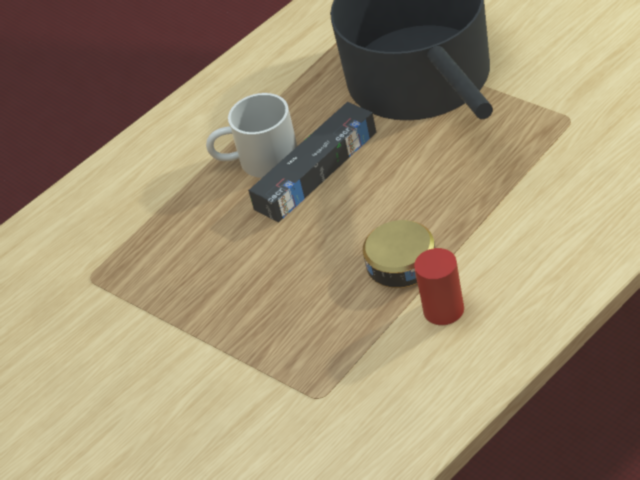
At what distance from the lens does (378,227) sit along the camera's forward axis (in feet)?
6.180

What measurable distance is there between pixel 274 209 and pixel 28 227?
33.4 centimetres

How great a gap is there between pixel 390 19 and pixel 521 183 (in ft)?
1.181

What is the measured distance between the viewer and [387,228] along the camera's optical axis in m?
1.880

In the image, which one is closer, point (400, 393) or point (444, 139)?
point (400, 393)

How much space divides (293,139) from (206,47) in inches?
53.98

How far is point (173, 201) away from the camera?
2.031m

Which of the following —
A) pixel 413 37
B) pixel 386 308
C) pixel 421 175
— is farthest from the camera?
pixel 413 37

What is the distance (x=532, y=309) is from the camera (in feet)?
5.908

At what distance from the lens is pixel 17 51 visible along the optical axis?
11.347 ft

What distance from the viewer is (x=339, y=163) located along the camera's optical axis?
6.618ft

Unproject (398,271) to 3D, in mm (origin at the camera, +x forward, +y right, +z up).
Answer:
(1833, 91, -36)

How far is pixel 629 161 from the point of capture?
1.939 m

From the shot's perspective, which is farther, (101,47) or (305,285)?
(101,47)

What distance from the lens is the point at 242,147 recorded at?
2006 millimetres

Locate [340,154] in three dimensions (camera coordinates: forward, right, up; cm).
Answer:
(201.1, 2.6, 10.9)

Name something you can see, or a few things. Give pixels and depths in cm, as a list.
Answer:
- mug (257, 133): 197.7 cm
- cylinder (439, 286): 176.0 cm

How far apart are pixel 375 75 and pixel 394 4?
0.182m
